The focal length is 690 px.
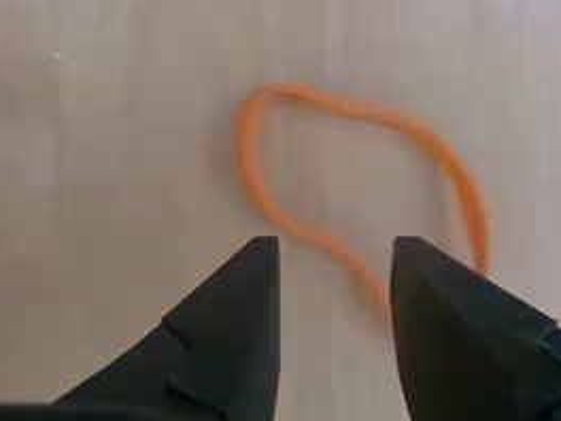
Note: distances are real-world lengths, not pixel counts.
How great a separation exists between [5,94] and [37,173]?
0.052 ft

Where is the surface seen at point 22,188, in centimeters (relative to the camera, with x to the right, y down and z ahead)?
(-4.9, -0.4, 12.8)

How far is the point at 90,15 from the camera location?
0.13 metres

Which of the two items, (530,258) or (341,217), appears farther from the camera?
(530,258)

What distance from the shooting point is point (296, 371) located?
0.505ft

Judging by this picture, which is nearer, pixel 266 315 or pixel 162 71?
pixel 266 315

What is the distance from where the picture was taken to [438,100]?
0.523 ft

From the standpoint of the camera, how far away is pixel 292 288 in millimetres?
151

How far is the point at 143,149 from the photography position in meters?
0.14

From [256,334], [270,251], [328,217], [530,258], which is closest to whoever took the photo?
[256,334]

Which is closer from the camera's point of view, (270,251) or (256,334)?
(256,334)

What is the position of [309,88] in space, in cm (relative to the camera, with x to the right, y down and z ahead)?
(0.6, -2.6, 14.6)

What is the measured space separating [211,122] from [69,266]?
40mm

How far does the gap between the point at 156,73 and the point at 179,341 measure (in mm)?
76

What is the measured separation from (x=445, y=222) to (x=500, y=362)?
97 millimetres

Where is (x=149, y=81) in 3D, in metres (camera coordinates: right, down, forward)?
(-0.026, -0.026, 0.134)

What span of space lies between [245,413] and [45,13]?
0.09 metres

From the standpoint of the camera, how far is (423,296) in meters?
0.09

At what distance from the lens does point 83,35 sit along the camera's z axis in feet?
0.42

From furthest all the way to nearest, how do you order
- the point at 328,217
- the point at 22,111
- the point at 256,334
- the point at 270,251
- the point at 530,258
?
the point at 530,258 > the point at 328,217 > the point at 22,111 > the point at 270,251 > the point at 256,334

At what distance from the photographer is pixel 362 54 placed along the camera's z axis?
151 millimetres

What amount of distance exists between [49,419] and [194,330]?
3.8 cm

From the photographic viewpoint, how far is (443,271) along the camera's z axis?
0.304ft
